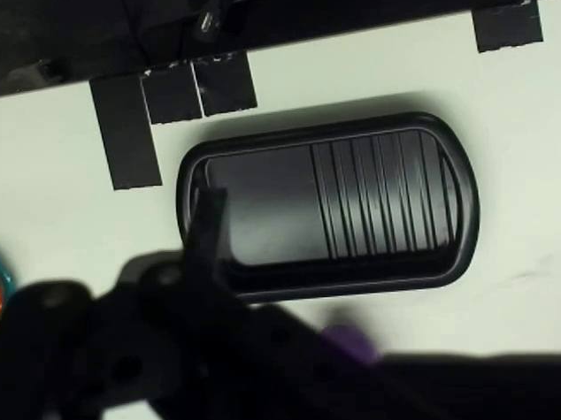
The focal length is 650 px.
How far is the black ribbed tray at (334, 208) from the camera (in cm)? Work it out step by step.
Physical size ~ 15.1 cm
Edge pixels: (319, 126), (335, 295)
Size in the image = sqrt((335 - 319)**2 + (295 - 126)**2) = 170 px
Distance = focal length * physical size / size in the image = 650 * 15.1 / 170 = 57.7 cm
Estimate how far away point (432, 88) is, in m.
0.539
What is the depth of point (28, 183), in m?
0.643
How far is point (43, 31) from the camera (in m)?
1.495
